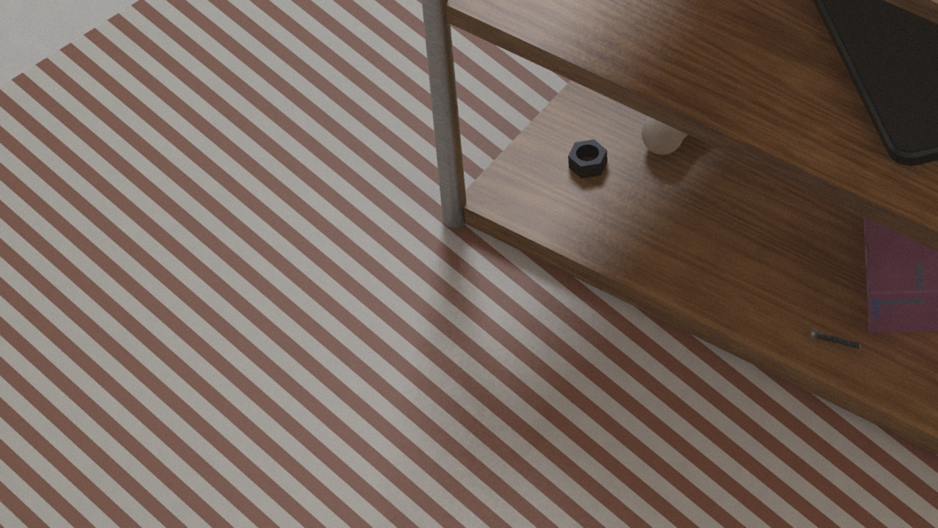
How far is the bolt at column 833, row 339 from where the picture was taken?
1.91 m
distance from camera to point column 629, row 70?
1.86 m
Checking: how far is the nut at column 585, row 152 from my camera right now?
2.00 m
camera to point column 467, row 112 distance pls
2.05 m
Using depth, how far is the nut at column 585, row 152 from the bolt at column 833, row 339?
0.16 m
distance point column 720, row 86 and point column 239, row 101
0.31 m
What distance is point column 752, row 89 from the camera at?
1.84 m
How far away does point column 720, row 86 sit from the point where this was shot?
1.85 m
